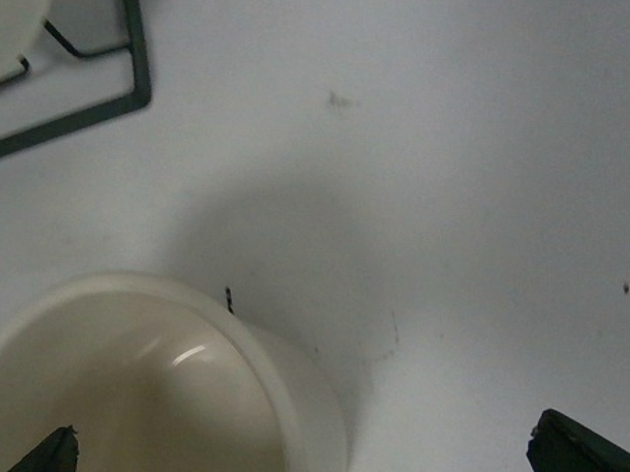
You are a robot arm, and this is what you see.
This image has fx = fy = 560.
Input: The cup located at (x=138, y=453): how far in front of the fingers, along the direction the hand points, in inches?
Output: 3.4 in
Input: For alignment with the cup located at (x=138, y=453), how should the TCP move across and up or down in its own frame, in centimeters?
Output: left: 4.6 cm / down: 9.1 cm
